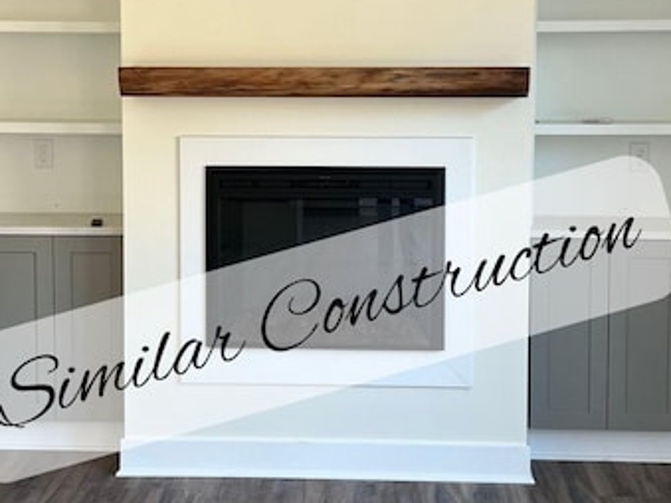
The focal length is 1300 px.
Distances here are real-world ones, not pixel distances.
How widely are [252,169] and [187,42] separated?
0.52 meters

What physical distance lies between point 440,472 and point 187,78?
1.72 metres

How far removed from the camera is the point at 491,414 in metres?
4.84

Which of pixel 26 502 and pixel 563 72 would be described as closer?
pixel 26 502

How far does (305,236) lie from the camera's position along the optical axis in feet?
16.0

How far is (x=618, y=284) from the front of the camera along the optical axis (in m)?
5.04

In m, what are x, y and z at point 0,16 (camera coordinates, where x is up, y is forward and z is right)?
(0.97, 5.44, -1.39)

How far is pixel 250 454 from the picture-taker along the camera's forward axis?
4.88m

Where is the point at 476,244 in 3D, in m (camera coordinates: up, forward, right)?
(0.02, 4.81, 0.52)

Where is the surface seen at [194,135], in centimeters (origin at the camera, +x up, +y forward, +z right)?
(43, 481, -52)

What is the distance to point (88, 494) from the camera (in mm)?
4654

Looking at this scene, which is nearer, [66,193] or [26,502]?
[26,502]

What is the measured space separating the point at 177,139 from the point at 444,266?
109 centimetres

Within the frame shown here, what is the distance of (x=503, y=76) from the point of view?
15.1ft

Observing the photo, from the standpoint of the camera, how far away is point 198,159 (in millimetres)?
4817

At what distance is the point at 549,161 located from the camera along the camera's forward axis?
5.38 m

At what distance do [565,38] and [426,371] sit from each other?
1.54 metres

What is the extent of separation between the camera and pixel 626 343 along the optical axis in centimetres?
505

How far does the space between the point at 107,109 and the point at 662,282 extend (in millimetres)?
2350

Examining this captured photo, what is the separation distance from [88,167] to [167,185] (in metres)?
0.75
